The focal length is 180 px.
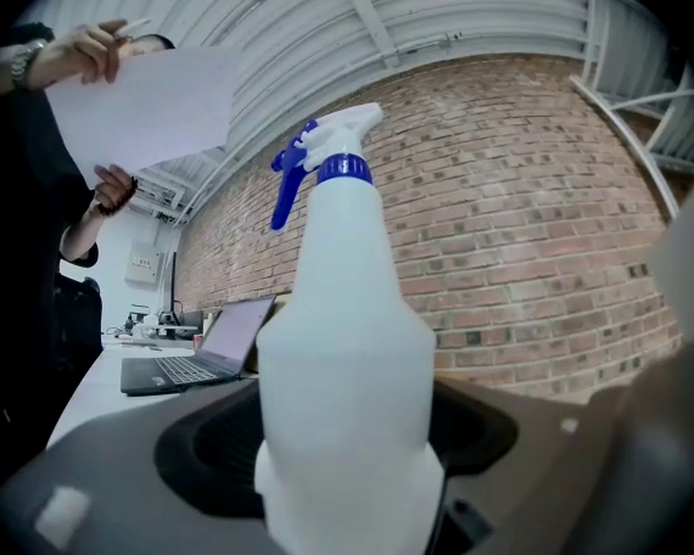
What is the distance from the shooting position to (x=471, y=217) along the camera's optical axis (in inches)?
20.85

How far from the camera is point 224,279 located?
46.44 inches

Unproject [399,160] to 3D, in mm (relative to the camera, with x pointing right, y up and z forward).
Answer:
(226, 501, 706)

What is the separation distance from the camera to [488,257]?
1.581ft

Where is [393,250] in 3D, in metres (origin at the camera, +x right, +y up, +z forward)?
(0.164, 0.096, 0.634)

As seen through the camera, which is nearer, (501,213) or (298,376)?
(298,376)

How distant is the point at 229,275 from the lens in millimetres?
1151

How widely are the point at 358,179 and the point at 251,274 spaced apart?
107.2 centimetres

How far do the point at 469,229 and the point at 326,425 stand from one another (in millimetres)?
652

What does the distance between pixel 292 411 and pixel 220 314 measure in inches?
29.23

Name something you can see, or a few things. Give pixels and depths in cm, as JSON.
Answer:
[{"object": "spray bottle", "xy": [348, 369], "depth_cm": 5.8}]

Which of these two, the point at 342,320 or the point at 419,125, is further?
the point at 419,125

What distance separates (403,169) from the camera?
68.7 centimetres

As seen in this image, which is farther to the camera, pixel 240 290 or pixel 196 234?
pixel 196 234

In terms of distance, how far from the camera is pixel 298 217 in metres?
0.912

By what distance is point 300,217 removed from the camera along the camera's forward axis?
90.9cm

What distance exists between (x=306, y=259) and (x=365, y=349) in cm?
5.3

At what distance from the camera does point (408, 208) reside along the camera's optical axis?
2.105 feet
